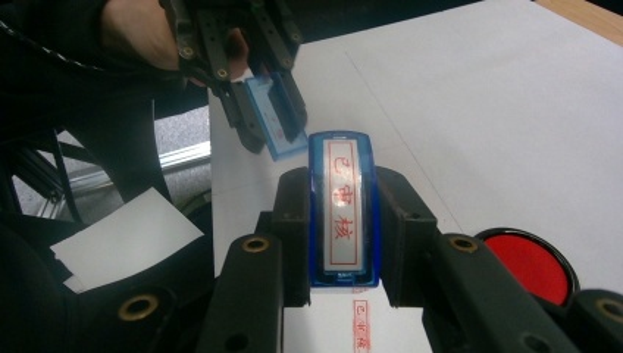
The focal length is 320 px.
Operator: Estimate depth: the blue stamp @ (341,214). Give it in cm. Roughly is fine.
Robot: 9
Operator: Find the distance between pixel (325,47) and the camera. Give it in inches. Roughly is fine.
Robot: 18
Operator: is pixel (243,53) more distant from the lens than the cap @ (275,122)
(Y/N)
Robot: Y
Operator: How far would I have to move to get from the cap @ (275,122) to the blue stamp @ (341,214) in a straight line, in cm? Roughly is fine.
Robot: 11
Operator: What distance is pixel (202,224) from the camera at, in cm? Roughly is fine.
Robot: 37
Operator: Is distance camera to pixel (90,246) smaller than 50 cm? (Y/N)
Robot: Y
